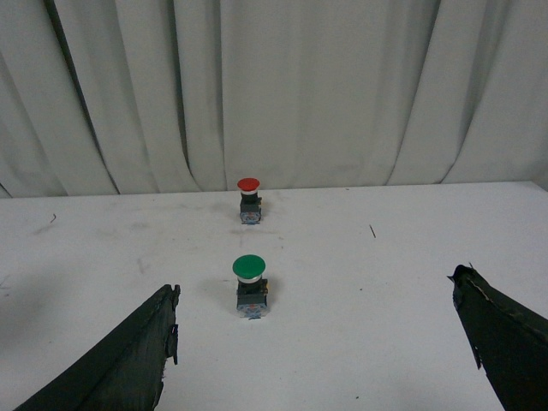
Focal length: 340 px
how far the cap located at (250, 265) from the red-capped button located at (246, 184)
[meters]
around 0.21 metres
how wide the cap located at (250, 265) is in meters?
around 0.04 metres
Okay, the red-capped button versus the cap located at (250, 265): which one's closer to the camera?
the cap
